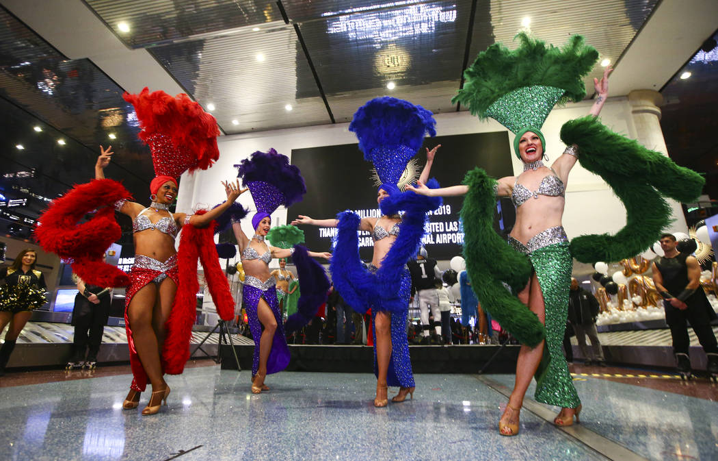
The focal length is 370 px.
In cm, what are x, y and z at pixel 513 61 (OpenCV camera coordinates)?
(102, -111, 247)

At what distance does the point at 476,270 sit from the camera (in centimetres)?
214

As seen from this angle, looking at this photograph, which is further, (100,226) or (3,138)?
(3,138)

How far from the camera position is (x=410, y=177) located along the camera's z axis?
28.7 feet

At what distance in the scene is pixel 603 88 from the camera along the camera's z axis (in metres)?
2.38

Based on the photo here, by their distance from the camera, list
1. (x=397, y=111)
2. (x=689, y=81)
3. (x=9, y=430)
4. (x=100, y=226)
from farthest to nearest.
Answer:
(x=689, y=81)
(x=397, y=111)
(x=100, y=226)
(x=9, y=430)

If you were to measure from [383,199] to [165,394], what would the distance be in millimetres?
2048

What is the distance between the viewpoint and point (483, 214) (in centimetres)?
216

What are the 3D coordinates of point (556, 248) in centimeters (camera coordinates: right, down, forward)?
(111, 10, 210)

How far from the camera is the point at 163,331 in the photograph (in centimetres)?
264

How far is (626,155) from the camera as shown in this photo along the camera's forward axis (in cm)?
211

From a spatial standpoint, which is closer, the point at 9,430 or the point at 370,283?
the point at 9,430

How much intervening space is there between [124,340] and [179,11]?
19.6 ft

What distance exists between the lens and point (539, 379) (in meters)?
2.09

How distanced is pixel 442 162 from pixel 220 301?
7395mm

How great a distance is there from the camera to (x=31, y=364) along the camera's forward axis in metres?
5.03

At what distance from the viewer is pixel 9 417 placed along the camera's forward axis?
6.94 ft

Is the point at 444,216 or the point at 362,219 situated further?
the point at 444,216

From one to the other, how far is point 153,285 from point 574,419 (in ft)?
9.16

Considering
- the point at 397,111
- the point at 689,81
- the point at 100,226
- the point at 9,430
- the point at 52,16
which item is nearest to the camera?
the point at 9,430

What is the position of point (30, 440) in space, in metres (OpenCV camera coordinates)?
(-1.46, 0.93, 1.67)

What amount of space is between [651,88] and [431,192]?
9408 millimetres

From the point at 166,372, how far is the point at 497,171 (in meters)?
8.26
